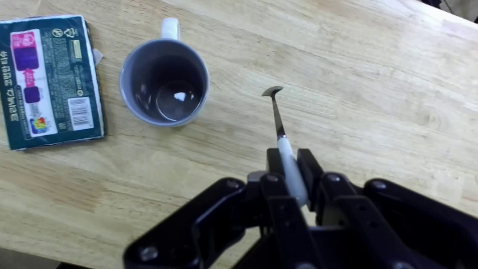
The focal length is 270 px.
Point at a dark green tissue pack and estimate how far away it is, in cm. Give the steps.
Position in the image: (49, 79)
Edge pixels: (38, 17), (57, 143)
Apparent span = √((57 − 38)² + (143 − 17)²) = 127 px
Real span ≈ 15.8 cm
Depth = focal length × real span ÷ apparent span = 270 × 15.8 ÷ 127 = 33.6 cm
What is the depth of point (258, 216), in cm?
12.4
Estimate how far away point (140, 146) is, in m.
0.38
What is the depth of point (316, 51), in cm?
41.6
